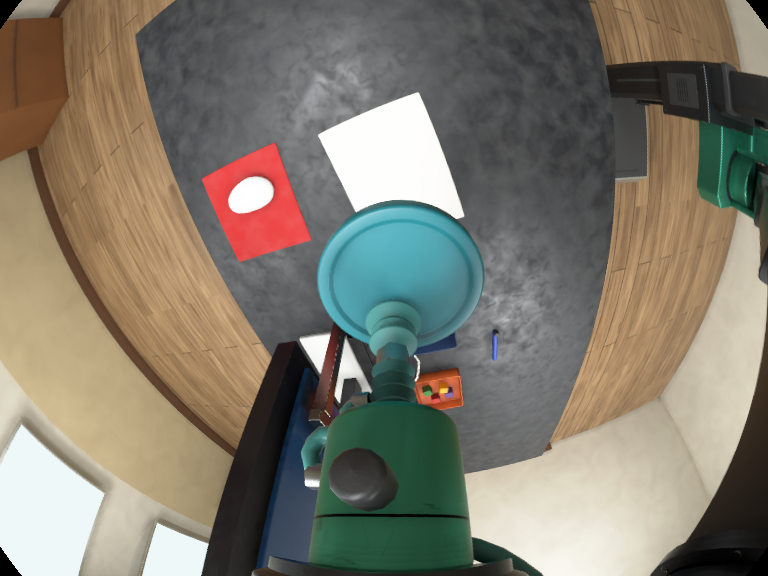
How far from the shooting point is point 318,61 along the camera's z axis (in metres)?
0.38

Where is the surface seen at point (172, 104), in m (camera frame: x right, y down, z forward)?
(-0.465, -0.403, 0.392)

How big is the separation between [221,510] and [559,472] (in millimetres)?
3719

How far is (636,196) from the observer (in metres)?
1.12

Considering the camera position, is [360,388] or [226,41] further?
[360,388]

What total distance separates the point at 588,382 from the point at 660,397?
2.25 m

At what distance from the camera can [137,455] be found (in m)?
1.60

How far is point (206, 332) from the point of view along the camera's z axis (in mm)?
1777

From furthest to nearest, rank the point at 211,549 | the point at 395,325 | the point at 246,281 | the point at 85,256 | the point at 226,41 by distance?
1. the point at 85,256
2. the point at 246,281
3. the point at 226,41
4. the point at 211,549
5. the point at 395,325

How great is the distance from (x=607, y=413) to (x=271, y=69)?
4152mm

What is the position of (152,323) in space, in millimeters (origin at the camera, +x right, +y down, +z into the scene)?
(-1956, 300, 1776)

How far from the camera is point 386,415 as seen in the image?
63mm

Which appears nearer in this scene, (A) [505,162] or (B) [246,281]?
(A) [505,162]

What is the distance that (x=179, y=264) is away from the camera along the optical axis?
57.63 inches

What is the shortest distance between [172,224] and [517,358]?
1.86 m

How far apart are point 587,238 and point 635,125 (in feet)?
2.89

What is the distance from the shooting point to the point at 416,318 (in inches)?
4.69

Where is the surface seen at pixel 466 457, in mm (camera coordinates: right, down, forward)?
(411, 845, 1173)

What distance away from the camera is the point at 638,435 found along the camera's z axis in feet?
7.23

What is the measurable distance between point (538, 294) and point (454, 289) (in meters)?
0.64

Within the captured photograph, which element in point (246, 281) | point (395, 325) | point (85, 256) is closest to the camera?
point (395, 325)

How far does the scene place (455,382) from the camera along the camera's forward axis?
819mm

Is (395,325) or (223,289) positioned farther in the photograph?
(223,289)
